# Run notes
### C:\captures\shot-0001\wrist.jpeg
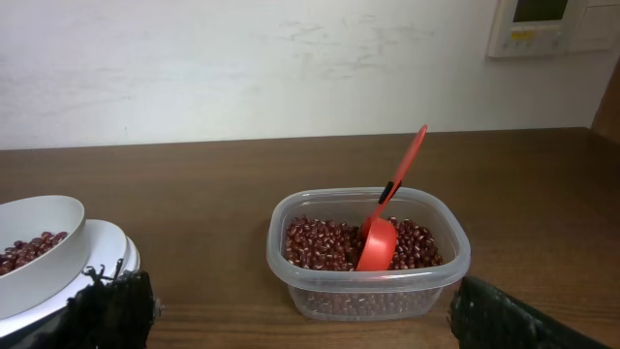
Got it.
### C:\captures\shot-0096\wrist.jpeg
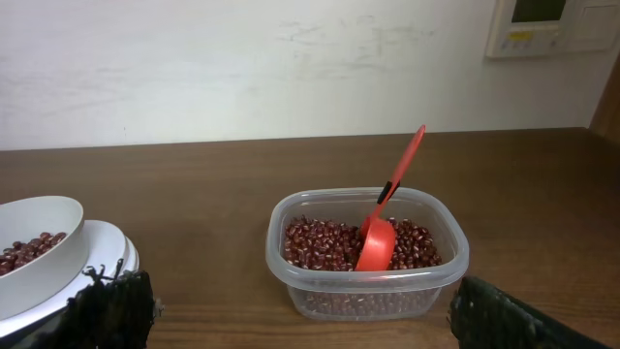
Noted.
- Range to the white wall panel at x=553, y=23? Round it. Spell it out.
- fifty-three centimetres
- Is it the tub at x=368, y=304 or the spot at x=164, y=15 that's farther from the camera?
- the spot at x=164, y=15
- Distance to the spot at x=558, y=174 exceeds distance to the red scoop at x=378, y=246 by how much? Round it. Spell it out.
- twenty centimetres
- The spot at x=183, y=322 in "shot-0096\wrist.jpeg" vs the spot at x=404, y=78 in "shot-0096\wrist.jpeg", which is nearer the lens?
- the spot at x=183, y=322 in "shot-0096\wrist.jpeg"
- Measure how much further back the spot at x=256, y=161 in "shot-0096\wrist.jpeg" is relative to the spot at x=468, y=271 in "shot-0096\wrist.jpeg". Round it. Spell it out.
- twenty-three centimetres
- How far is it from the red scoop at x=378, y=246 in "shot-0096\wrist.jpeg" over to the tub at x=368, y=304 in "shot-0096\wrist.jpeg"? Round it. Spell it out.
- five centimetres
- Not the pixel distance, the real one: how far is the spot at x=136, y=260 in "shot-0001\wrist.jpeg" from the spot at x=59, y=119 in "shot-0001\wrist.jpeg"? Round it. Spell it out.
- forty-six centimetres
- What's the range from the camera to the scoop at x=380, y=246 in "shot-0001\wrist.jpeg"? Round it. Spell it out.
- twenty-six centimetres
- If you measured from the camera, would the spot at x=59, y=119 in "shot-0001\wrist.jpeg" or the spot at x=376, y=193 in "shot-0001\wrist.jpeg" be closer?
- the spot at x=376, y=193 in "shot-0001\wrist.jpeg"
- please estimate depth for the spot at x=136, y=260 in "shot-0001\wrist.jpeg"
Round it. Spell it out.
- thirty-two centimetres
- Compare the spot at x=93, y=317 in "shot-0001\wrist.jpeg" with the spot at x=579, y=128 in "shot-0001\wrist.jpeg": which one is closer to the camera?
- the spot at x=93, y=317 in "shot-0001\wrist.jpeg"
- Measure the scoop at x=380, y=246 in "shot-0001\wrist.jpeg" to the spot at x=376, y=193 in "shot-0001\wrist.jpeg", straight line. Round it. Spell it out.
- seven centimetres
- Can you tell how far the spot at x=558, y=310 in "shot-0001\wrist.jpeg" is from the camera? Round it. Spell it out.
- twenty-seven centimetres
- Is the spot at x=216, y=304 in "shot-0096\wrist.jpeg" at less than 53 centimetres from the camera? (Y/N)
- Y
